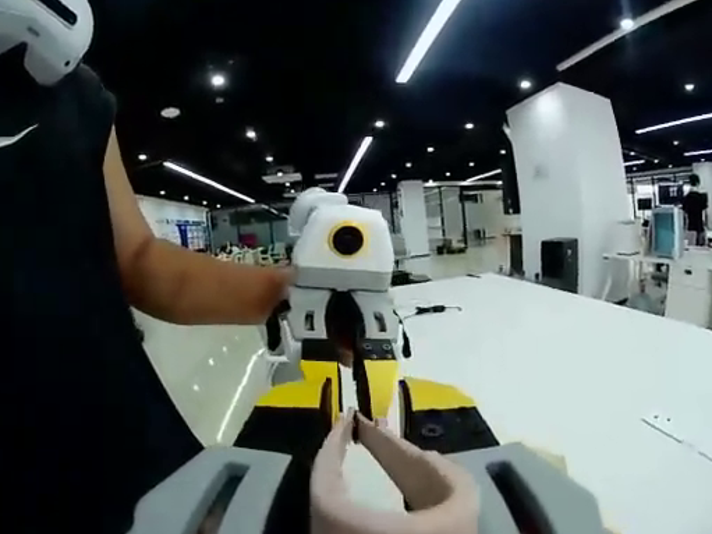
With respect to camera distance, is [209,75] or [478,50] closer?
[478,50]

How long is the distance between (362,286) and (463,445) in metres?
0.168

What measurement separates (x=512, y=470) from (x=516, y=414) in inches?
23.55

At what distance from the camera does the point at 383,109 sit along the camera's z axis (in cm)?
347.0

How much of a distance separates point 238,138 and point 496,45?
3719 millimetres

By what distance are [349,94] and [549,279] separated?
119.64 inches

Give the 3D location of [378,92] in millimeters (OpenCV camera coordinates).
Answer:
(250, -2056, 3046)

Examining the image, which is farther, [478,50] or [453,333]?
[478,50]

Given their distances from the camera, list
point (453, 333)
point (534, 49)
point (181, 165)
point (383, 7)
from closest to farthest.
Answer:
point (453, 333) < point (383, 7) < point (534, 49) < point (181, 165)

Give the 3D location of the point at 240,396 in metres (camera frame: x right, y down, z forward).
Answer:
(-0.962, 1.083, 2.151)

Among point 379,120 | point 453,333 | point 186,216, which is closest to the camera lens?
point 453,333

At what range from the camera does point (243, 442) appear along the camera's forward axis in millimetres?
66

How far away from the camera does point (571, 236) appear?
2415 mm

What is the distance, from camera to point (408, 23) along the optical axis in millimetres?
1814

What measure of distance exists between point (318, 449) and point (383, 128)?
452.8 centimetres

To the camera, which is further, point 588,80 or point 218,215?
point 218,215

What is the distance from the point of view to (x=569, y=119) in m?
2.135

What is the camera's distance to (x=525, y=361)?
696mm

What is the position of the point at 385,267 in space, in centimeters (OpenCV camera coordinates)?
(2.2, 0.0, 22.3)

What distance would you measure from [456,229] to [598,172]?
10.758 feet

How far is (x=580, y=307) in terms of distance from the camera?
3.212ft

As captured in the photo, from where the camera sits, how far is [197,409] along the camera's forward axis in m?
1.904

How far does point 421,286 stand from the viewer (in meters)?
1.823
